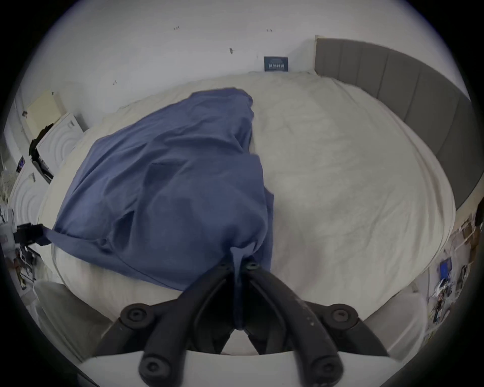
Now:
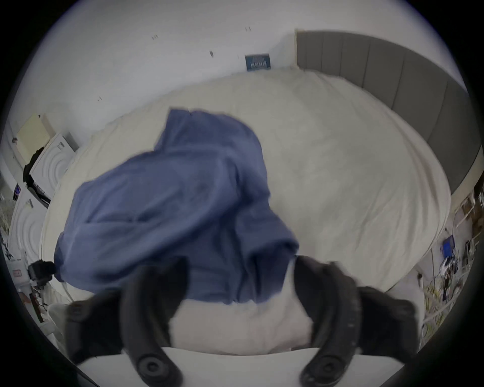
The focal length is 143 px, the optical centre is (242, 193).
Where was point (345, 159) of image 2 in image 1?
[357, 159]
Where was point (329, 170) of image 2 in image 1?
[341, 167]
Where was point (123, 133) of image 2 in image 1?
[136, 117]
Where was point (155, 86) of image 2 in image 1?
[172, 76]
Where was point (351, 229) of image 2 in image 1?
[360, 227]
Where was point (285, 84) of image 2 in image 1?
[301, 86]
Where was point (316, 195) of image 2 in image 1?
[328, 189]
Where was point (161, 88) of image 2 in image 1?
[177, 79]
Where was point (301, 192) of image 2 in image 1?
[313, 184]
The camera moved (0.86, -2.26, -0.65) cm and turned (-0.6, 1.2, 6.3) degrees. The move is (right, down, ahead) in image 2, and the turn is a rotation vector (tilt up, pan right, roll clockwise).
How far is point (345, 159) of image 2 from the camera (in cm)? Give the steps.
In image 1: (357, 159)
Lens distortion: too large to triangulate
Depth by eye ≈ 20.6 cm
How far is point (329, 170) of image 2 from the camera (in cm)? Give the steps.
In image 1: (341, 167)
Lens distortion: too large to triangulate
Depth by eye ≈ 20.0 cm
